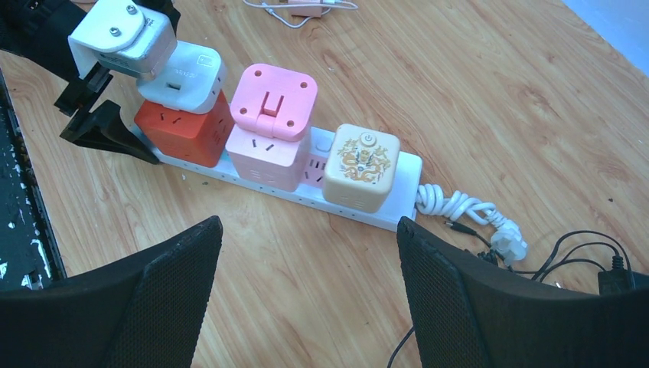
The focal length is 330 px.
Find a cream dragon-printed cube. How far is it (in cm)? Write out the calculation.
Pixel: (360, 169)
Opposite edges: (328, 159), (394, 178)
Apparent span = √((394 − 328)² + (178 − 159)²) = 69 px
True span ≈ 5.1 cm
Depth = focal length × true span ÷ apparent span = 330 × 5.1 ÷ 69 = 24.4 cm
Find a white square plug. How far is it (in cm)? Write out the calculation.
Pixel: (184, 77)
Opposite edges: (170, 108), (194, 45)
Apparent span = √((194 − 170)² + (108 − 45)²) = 67 px
True span ≈ 5.5 cm
Depth = focal length × true span ÷ apparent span = 330 × 5.5 ÷ 67 = 27.1 cm
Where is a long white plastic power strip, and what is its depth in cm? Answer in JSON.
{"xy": [408, 176], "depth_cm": 31.9}
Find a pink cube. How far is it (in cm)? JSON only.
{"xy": [268, 149], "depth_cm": 25.5}
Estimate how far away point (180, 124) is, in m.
0.27
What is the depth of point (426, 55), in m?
0.43
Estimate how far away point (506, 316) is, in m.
0.06
